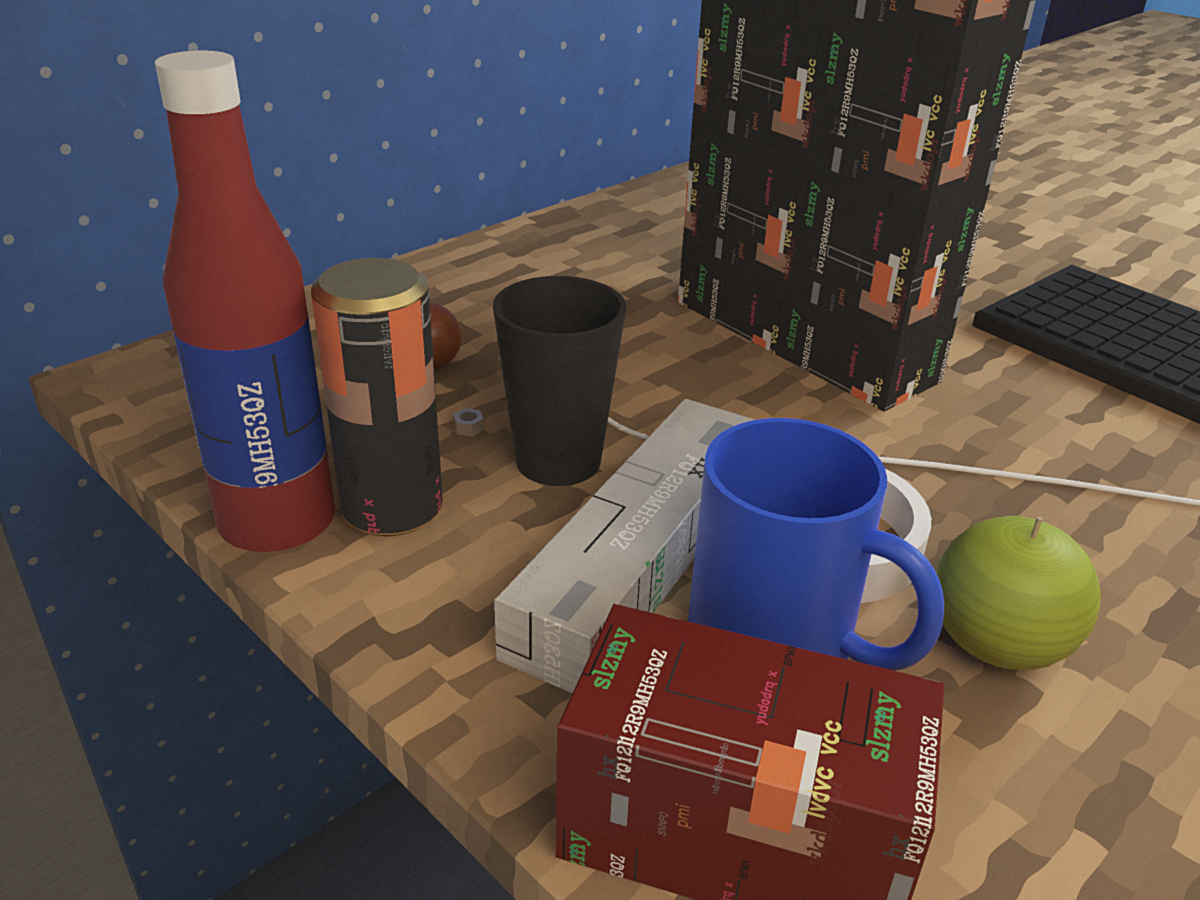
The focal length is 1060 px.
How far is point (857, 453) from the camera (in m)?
0.452
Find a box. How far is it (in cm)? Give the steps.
Location: (745, 766)
Edge pixels: (557, 728), (935, 818)
Apparent span = √((935 − 557)² + (818 − 728)²) = 389 px
Actual span ≈ 12.2 cm
Distance from the camera = focal length × actual span / apparent span = 1060 × 12.2 / 389 = 33.2 cm
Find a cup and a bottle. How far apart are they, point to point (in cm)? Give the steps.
Cup: at (559, 372), depth ≈ 53.6 cm
Bottle: at (240, 321), depth ≈ 46.2 cm
Offset across the image ≈ 13.7 cm
Depth offset = 53.6 − 46.2 = 7.4 cm
Straight-line distance = √(offset across the image² + depth offset²) = √(13.7² + 7.4²) = 15.6 cm
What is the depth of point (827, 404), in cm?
66.5
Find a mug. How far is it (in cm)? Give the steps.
Location: (796, 556)
Edge pixels: (700, 509), (930, 564)
Apparent span = √((930 − 700)² + (564 − 509)²) = 236 px
Actual span ≈ 9.2 cm
Distance from the camera = focal length × actual span / apparent span = 1060 × 9.2 / 236 = 41.3 cm
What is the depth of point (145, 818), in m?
1.130
